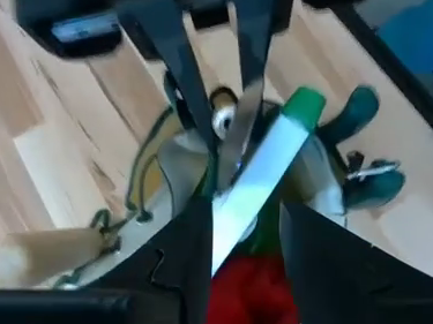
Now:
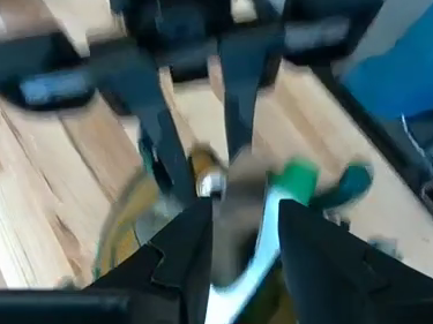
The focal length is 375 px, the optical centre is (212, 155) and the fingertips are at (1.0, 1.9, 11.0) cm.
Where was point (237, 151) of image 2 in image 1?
[249, 84]
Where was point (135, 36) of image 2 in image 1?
out of view
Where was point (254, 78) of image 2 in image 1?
[266, 12]
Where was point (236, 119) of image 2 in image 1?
[249, 53]
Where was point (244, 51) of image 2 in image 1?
out of view
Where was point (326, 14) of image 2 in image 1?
out of view
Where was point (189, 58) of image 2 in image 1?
out of view
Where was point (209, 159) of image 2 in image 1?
[228, 97]
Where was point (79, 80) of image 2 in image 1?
[106, 22]
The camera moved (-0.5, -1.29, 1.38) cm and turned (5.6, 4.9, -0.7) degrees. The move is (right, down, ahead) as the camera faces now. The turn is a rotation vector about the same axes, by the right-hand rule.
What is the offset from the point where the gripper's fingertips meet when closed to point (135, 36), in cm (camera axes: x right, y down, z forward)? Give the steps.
Match in image 1: out of view, so can't triangulate
Estimated depth ~ 17.9 cm
Right of the camera = (x - centre x) * depth / focal length = (135 - 212) * 17.9 / 375 = -3.7 cm
Down from the camera = (y - centre y) * depth / focal length = (36 - 155) * 17.9 / 375 = -5.7 cm
Offset = (right, down, depth) - fingertips = (-3.7, -5.7, 17.9) - (1.0, 1.9, 11.0) = (-4.7, -7.6, 6.9) cm
Between the fingers? no
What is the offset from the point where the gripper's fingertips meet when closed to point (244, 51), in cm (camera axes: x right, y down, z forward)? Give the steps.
Match in image 1: out of view, so can't triangulate
Estimated depth ~ 16.8 cm
Right of the camera = (x - centre x) * depth / focal length = (244 - 212) * 16.8 / 375 = 1.4 cm
Down from the camera = (y - centre y) * depth / focal length = (51 - 155) * 16.8 / 375 = -4.7 cm
Offset = (right, down, depth) - fingertips = (1.4, -4.7, 16.8) - (1.0, 1.9, 11.0) = (0.4, -6.6, 5.8) cm
Between the fingers? no
